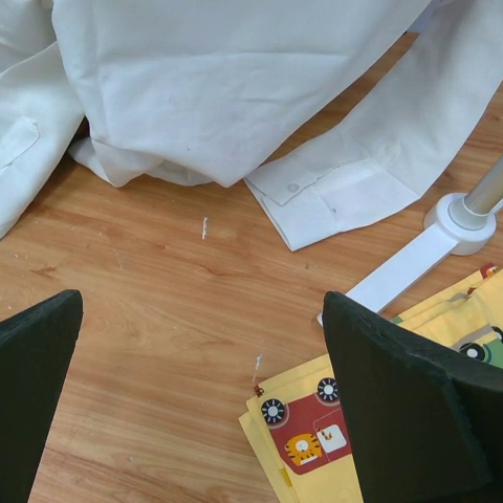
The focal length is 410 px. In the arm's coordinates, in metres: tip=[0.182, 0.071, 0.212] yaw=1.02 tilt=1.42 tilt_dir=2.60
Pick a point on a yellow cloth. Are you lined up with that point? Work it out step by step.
Yellow cloth: pixel (489, 316)
Where the gripper would land if lowered vertically: (208, 407)
Gap right in the image: about 0.244 m
Gap up in the image: about 0.073 m
Image right, in the arm's axes = (cos(yaw), sin(yaw)) = (cos(1.02), sin(1.02)) = (0.523, 0.852)
Image up, in the arm's axes = (-sin(yaw), cos(yaw)) = (-0.852, 0.523)
Move = gap right * image right + gap up * image up = 0.244 * (0.523, 0.852) + 0.073 * (-0.852, 0.523) = (0.065, 0.246) m
Goal = tip + move = (0.182, 0.071) + (0.065, 0.246) = (0.247, 0.317) m
Length of the move = sqrt(0.065^2 + 0.246^2) = 0.254 m
Lined up (within 0.02 m)? 0.254 >= 0.02, so no
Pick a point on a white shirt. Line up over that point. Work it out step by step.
White shirt: pixel (190, 88)
Where the gripper would land if lowered vertically: (208, 407)
Gap right in the image: about -0.015 m
Gap up in the image: about 0.198 m
Image right, in the arm's axes = (cos(yaw), sin(yaw)) = (cos(1.02), sin(1.02)) = (0.523, 0.852)
Image up, in the arm's axes = (-sin(yaw), cos(yaw)) = (-0.852, 0.523)
Move = gap right * image right + gap up * image up = -0.015 * (0.523, 0.852) + 0.198 * (-0.852, 0.523) = (-0.177, 0.091) m
Goal = tip + move = (0.182, 0.071) + (-0.177, 0.091) = (0.005, 0.162) m
Length of the move = sqrt((-0.177)^2 + 0.091^2) = 0.199 m
Lined up before the move (within 0.02 m)? 0.199 >= 0.02, so no
